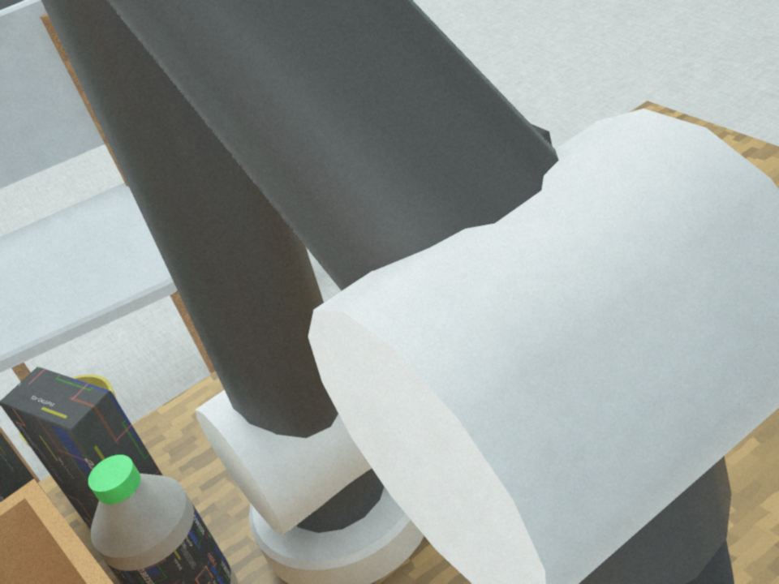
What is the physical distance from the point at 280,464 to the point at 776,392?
1.299ft

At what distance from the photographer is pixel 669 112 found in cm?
105.4

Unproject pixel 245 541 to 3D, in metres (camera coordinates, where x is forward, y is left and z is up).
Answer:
(0.746, 0.109, -0.190)

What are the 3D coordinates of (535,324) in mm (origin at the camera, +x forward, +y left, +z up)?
(236, -35, -8)

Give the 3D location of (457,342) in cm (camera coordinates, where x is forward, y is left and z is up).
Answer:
(23.4, -1.6, -1.2)

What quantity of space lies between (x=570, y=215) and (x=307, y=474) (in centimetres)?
40.7

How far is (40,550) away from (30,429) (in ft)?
0.35

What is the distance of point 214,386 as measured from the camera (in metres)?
0.90

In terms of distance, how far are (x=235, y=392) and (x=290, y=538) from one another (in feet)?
0.48

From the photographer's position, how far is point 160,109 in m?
0.45

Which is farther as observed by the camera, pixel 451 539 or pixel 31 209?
pixel 31 209

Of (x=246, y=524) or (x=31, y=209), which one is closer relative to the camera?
(x=246, y=524)

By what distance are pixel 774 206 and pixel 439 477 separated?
11.4cm

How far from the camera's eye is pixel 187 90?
0.32 meters

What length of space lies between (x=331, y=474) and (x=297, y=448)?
3.2cm

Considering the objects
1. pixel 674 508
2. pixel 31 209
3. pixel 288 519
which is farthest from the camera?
pixel 31 209

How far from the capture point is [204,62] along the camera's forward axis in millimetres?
302

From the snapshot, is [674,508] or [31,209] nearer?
[674,508]

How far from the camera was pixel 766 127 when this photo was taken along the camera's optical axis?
2319mm

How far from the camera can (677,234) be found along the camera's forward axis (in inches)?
9.87

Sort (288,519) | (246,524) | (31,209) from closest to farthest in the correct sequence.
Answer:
(288,519) → (246,524) → (31,209)

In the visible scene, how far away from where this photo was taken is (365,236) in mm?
276

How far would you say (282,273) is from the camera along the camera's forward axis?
0.54 metres
